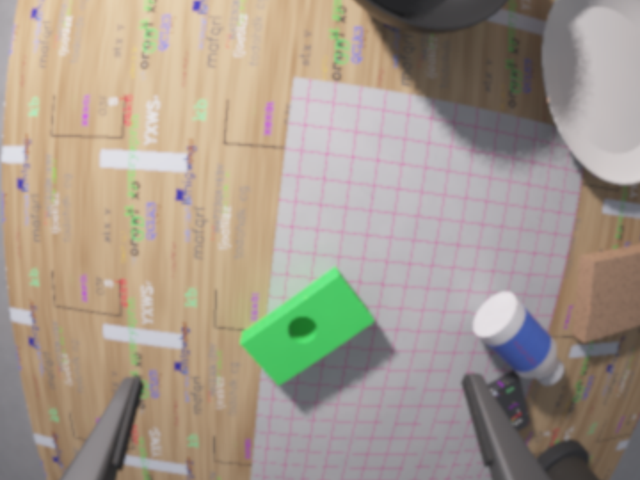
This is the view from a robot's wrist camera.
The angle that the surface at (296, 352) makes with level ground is 1°.
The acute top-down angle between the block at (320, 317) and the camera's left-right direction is 36°.
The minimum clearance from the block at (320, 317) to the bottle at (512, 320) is 3.8 inches.
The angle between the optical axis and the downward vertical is 13°.
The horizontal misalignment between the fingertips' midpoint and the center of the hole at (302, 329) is 3.3 inches.
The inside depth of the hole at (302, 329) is 0.6 inches.
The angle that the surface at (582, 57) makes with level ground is 0°.
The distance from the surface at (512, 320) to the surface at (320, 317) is 6.5 inches.
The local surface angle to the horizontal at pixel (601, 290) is 0°.
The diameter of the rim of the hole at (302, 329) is 1.0 inches.
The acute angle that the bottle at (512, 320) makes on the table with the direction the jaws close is 42°.
